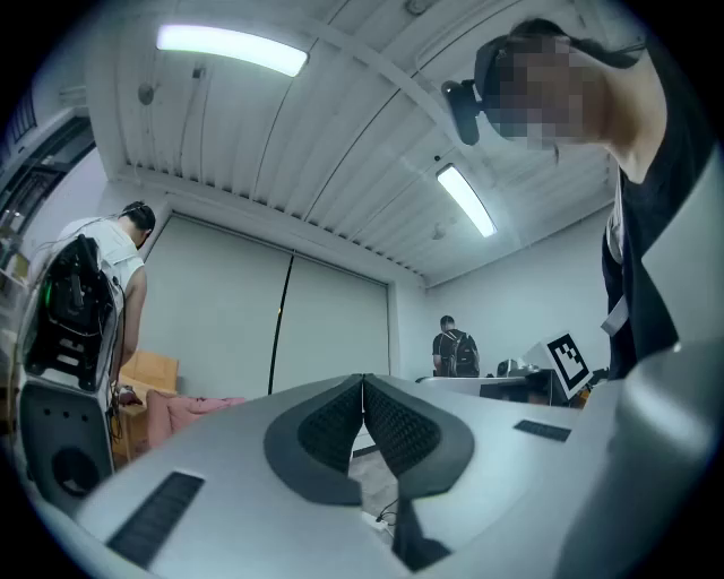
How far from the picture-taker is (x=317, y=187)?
5.767ft

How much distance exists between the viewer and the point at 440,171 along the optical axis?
47.18 inches

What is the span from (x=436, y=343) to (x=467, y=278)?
157.7 centimetres

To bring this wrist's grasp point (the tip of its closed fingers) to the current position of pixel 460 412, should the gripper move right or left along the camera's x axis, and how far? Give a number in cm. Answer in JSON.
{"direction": "right", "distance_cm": 3.3}

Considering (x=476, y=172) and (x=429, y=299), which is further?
(x=429, y=299)

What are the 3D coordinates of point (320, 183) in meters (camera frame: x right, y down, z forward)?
(-0.459, -1.220, 1.719)

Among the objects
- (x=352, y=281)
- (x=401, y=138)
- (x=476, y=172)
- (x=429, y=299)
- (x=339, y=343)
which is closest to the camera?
(x=401, y=138)

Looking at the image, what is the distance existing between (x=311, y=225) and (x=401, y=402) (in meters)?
2.521

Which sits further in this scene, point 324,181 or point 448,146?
point 324,181

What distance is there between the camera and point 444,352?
1.890m

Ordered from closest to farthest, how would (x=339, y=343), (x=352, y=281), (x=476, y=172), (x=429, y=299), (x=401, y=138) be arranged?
(x=401, y=138), (x=476, y=172), (x=339, y=343), (x=352, y=281), (x=429, y=299)

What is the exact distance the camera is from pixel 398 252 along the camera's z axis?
2.854 meters

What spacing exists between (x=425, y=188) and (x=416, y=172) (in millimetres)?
238

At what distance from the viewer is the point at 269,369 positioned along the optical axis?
1.632m

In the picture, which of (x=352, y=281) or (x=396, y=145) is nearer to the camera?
(x=396, y=145)

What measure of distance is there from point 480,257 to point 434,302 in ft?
3.971

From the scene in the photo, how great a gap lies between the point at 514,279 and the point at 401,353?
217.3 centimetres

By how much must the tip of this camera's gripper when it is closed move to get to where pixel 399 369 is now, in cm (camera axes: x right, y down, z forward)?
(57.4, 112.5, 229.9)

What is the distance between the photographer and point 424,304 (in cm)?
329.9

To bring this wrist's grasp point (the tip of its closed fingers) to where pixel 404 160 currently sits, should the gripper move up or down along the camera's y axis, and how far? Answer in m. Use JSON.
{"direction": "up", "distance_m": 1.381}

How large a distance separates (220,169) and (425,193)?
243.2 cm

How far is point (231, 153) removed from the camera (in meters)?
1.231

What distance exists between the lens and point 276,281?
6.636ft

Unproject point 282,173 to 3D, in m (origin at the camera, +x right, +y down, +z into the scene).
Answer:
(-0.867, -1.297, 1.559)

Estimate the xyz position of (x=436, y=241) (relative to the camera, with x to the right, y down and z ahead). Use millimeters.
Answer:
(1200, -802, 2551)

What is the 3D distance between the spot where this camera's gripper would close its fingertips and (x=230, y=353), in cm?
199.5

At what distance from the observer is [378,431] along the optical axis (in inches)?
3.21
